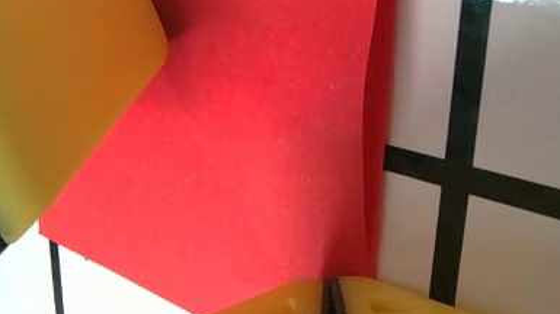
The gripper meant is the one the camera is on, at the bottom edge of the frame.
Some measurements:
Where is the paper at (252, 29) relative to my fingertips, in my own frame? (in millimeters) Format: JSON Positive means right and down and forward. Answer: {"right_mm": -13, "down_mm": -42, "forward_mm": 16}
